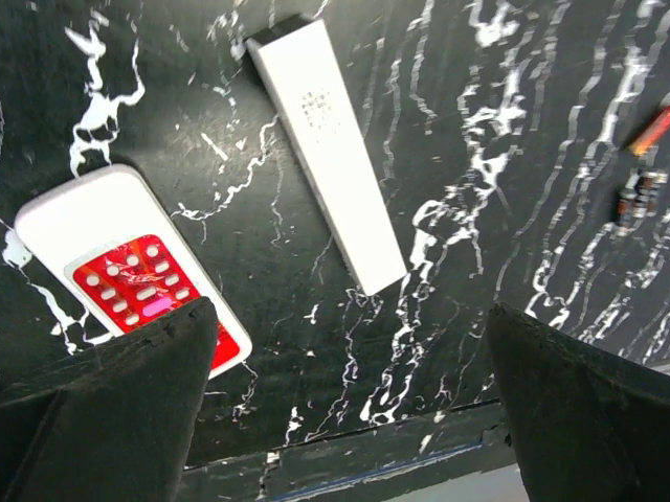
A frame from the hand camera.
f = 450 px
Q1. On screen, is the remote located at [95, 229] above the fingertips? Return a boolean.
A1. True.

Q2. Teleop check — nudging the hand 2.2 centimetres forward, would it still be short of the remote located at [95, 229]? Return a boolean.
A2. true

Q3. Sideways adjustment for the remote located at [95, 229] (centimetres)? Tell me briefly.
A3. 11.1 centimetres left.

